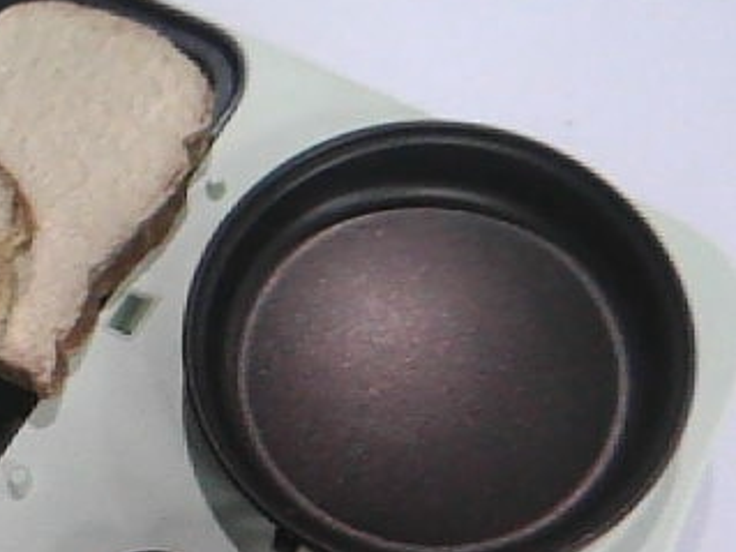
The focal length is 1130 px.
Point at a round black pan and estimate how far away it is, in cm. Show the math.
Pixel: (441, 356)
Edges: (267, 178), (613, 525)
Size in the image = √((613 - 267)² + (525 - 178)²) = 490 px
Actual size ≈ 15.9 cm
Distance from the camera = focal length × actual size / size in the image = 1130 × 15.9 / 490 = 36.7 cm
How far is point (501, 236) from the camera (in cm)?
40.2
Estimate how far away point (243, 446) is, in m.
0.357
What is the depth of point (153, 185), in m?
0.384
